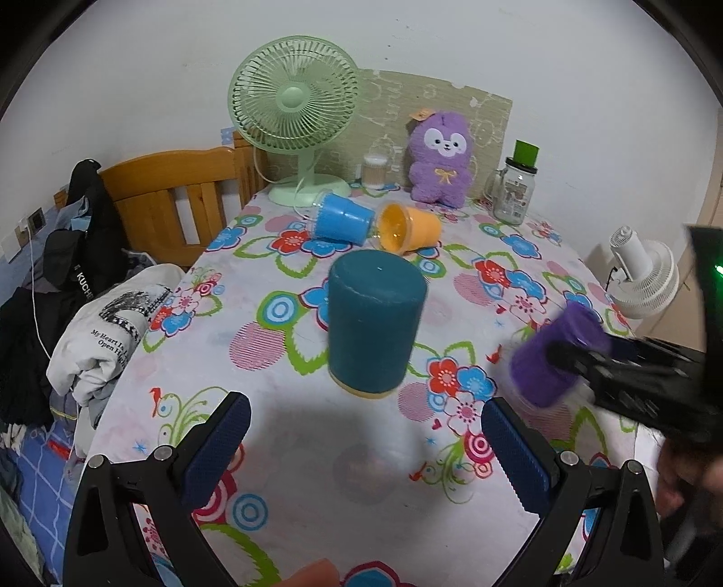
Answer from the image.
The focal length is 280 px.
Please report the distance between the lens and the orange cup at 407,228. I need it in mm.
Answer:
Roughly 340 mm from the viewpoint.
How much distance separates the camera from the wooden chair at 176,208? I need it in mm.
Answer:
Its depth is about 630 mm.
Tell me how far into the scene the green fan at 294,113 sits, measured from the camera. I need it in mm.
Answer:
Maybe 332 mm.
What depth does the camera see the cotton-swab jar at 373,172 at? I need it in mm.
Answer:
About 557 mm from the camera.
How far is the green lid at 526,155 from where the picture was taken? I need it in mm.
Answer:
About 417 mm.
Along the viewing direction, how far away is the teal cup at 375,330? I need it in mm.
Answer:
Roughly 165 mm from the viewpoint.
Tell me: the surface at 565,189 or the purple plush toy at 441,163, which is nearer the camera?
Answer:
It looks like the purple plush toy at 441,163 is nearer.
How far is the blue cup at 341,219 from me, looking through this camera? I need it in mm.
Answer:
I'd estimate 359 mm.
